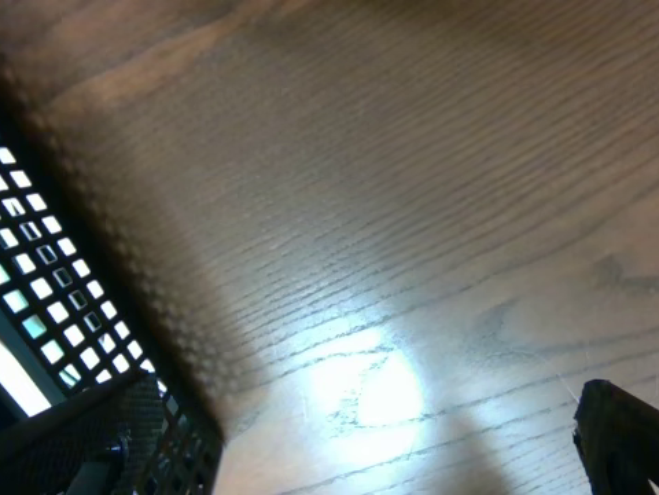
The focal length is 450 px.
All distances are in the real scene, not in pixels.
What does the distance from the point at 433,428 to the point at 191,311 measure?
6.20 inches

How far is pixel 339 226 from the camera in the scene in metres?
0.236

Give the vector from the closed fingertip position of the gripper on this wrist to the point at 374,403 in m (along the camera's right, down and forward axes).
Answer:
(0.019, 0.058, 0.168)

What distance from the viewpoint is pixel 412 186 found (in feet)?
0.744

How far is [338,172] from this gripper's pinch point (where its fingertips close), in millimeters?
153

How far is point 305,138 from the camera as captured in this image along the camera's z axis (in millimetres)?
225

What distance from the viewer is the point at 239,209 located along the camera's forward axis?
0.239 m

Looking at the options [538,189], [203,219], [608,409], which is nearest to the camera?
[608,409]

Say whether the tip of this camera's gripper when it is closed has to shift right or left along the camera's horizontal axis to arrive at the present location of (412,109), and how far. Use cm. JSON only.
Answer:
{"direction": "right", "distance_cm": 3.4}

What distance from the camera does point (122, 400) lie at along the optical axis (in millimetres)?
88

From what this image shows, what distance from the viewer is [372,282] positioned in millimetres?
243

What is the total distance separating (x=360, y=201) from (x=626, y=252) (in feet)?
0.476

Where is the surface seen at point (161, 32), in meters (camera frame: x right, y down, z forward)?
(-0.080, -0.103, 0.219)

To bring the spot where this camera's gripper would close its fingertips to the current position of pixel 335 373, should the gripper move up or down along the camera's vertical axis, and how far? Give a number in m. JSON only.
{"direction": "down", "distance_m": 0.038}

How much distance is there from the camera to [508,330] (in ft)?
0.798

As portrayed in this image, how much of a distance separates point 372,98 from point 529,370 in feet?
0.574

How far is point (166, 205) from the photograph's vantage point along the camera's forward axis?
9.53 inches

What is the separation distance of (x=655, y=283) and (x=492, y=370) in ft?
0.330

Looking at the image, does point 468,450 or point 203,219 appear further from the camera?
point 468,450

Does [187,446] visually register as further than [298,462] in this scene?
No

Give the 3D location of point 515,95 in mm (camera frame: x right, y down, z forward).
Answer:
(91, -74, 210)

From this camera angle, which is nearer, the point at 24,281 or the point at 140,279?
the point at 24,281

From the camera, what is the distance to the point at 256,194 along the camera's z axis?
0.236m

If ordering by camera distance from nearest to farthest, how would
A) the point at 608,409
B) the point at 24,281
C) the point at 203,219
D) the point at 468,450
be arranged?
the point at 608,409 → the point at 24,281 → the point at 203,219 → the point at 468,450

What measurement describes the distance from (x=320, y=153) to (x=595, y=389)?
171 mm

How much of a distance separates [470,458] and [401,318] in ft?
0.339

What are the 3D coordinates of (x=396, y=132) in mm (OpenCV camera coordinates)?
(34, -57, 220)
